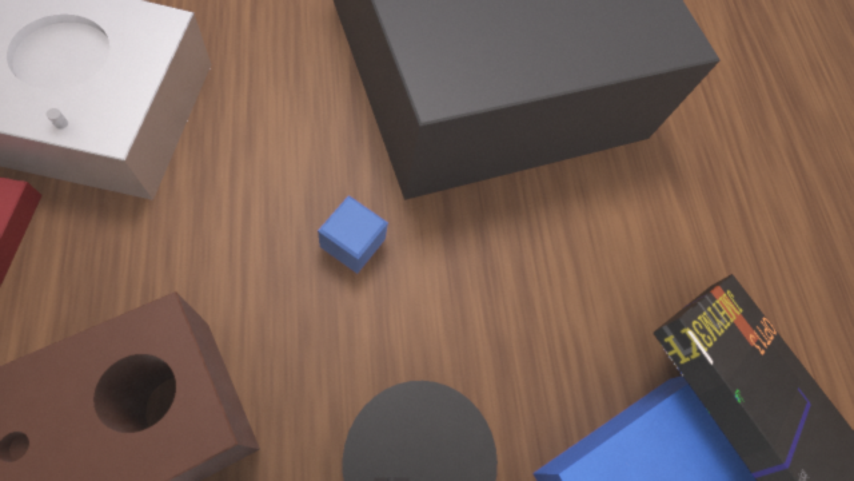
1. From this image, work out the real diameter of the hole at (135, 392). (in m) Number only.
0.02
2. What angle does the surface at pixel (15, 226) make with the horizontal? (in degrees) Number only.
90
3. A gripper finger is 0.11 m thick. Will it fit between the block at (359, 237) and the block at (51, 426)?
no
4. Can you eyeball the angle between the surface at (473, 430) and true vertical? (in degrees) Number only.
90
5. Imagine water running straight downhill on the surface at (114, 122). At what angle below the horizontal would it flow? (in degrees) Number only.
0
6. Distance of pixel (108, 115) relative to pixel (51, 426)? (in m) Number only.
0.12
